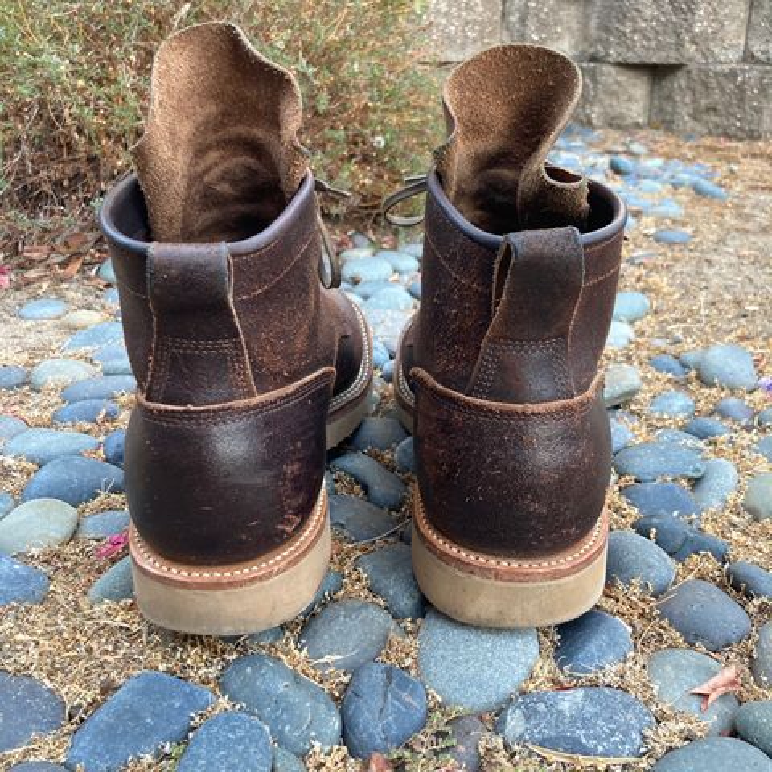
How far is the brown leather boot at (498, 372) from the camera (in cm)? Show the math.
Opposite edges: (524, 43), (491, 629)
Real span ≈ 22.4 cm
Span in the image = √((524 - 491)² + (629 - 43)²) = 587 px
Focal length ≈ 870 px
Distance from the camera = focal length × real span / span in the image = 870 × 22.4 / 587 = 33.2 cm
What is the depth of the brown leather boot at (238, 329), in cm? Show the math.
Opposite edges: (207, 22), (264, 632)
Real span ≈ 23.0 cm
Span in the image = √((264 - 207)² + (632 - 22)²) = 613 px
Distance from the camera = focal length × real span / span in the image = 870 × 23.0 / 613 = 32.6 cm
